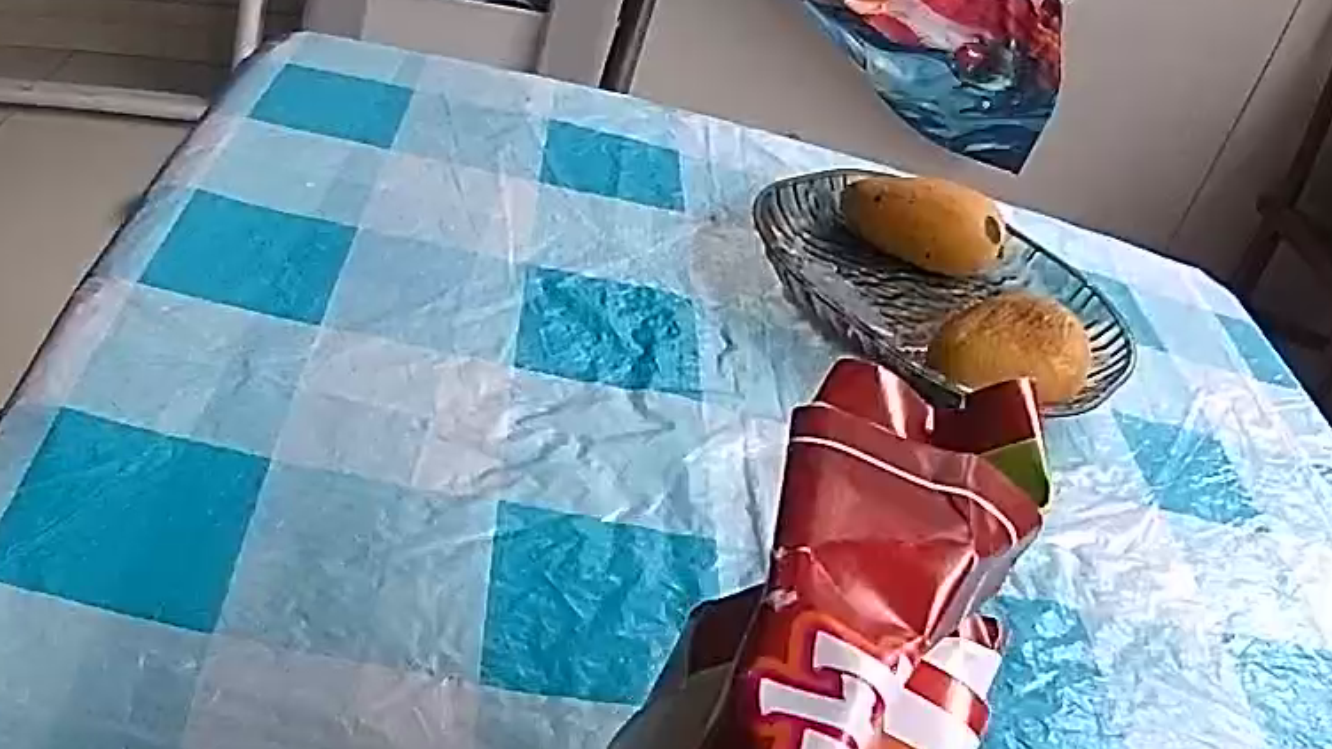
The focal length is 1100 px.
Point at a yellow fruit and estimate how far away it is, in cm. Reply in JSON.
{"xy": [932, 224], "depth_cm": 39.6}
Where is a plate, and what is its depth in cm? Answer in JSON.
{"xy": [871, 304], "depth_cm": 38.2}
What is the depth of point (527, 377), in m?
0.30
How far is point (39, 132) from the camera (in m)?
1.09
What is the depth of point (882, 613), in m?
0.12
